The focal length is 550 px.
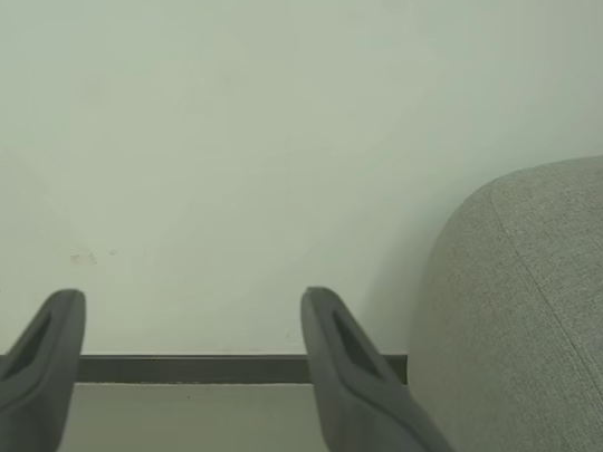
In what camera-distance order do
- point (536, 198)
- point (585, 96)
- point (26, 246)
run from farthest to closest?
1. point (26, 246)
2. point (585, 96)
3. point (536, 198)

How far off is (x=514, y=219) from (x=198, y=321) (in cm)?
39.1

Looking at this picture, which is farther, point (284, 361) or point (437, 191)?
point (284, 361)

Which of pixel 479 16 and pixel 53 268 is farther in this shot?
pixel 53 268

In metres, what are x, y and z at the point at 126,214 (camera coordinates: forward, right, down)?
(0.596, -0.197, -0.014)

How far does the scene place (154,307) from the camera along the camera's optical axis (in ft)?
2.17

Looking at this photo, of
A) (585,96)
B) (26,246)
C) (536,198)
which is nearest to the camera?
(536,198)

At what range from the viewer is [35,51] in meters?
0.51

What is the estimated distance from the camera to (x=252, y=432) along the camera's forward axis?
65.6 centimetres

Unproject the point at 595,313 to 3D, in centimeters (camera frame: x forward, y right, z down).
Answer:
(33.0, 16.4, 5.0)

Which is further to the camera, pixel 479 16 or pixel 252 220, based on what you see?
pixel 252 220

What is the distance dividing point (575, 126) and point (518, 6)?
12.4 cm

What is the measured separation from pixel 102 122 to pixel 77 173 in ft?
0.22

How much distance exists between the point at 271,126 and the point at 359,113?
0.08m

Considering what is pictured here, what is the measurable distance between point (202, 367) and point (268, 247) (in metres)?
0.21

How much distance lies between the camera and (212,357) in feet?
2.30

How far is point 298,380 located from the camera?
0.71 meters

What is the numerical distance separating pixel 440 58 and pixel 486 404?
0.986 ft

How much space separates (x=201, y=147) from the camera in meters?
0.56

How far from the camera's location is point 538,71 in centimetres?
52.1

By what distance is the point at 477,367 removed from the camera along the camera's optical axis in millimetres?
390

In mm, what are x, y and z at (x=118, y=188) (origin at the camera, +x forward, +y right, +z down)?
(579, -199, -43)

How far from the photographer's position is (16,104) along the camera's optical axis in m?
0.53
